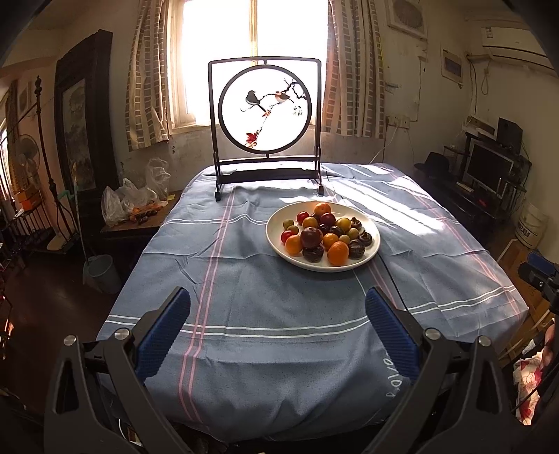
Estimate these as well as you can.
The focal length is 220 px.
I want to know how far the point at (353, 290) is from the framed round bird screen at (265, 112).
Answer: Roughly 22.6 inches in a straight line.
Which is nearer to us in this shot, the point at (148, 86) or the framed round bird screen at (265, 112)?
Answer: Pretty sure it's the framed round bird screen at (265, 112).
How long would a straight line from the dark red plum at (312, 236) to the point at (279, 248) be?
Answer: About 3.2 inches, straight-line.
For this image, determine the depth of the dark red plum at (312, 236).
Answer: Maybe 15.8 inches.
What distance is the point at (174, 140) from the camera at?
Answer: 50.4 inches.
Please tell me the depth of the point at (246, 386) as seen from the camera.
Answer: It's 8.5 inches away.
Does the point at (323, 371) or the point at (205, 288) sit farther from the camera?
Answer: The point at (205, 288) is deeper.
